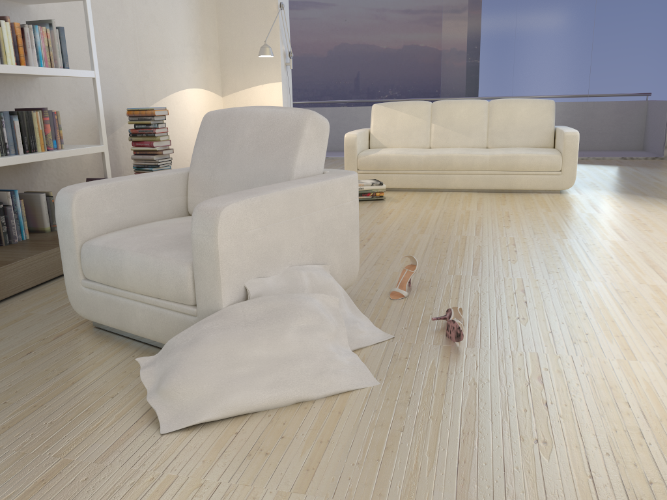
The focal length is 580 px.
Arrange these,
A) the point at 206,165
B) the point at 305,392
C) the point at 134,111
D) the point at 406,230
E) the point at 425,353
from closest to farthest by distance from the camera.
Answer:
the point at 305,392, the point at 425,353, the point at 206,165, the point at 406,230, the point at 134,111

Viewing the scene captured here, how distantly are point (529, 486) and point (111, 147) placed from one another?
4157mm

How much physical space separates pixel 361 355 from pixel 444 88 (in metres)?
7.01

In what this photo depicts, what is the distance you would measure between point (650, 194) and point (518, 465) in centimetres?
457

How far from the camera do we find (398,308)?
2.49m

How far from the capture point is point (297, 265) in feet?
7.02

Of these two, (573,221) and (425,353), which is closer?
(425,353)

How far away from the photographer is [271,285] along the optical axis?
2.01 metres

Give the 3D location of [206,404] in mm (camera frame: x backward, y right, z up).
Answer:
(-1628, -359, -436)

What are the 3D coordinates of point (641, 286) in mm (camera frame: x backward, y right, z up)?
(-2698, 1438, -172)

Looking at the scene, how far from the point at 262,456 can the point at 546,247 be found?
8.25 ft

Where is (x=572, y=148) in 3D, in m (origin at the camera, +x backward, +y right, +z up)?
(-5.18, 2.15, 0.91)

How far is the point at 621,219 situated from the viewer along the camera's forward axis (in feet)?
13.6

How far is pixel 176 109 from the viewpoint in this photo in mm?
5524

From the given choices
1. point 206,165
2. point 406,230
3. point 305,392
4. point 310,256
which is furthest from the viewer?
point 406,230

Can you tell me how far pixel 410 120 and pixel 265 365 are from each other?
187 inches

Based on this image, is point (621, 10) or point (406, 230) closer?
point (406, 230)

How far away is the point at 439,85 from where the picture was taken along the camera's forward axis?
1458cm

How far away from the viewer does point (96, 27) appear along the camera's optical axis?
4338 mm

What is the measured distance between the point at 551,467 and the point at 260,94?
5.59 metres

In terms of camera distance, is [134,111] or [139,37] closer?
[134,111]

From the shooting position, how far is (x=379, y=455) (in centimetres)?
147

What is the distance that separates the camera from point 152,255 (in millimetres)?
2016
